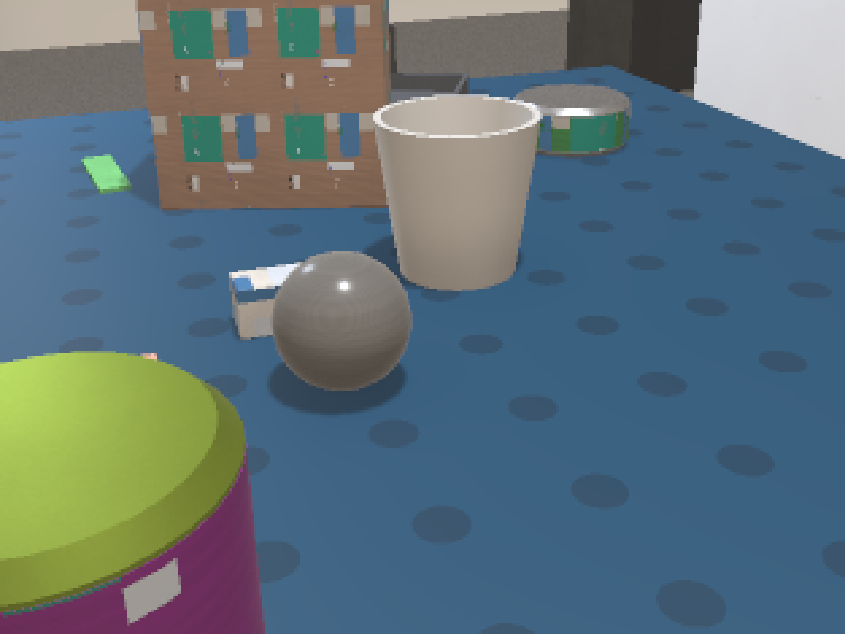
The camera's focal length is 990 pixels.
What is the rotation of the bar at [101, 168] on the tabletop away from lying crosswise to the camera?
64°
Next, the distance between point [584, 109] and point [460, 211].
10 inches
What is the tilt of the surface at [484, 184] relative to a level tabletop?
82°
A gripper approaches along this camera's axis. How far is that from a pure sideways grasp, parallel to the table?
26°
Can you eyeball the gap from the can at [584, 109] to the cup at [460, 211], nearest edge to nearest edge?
7 inches
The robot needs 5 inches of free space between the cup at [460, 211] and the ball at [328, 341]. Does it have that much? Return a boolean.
False
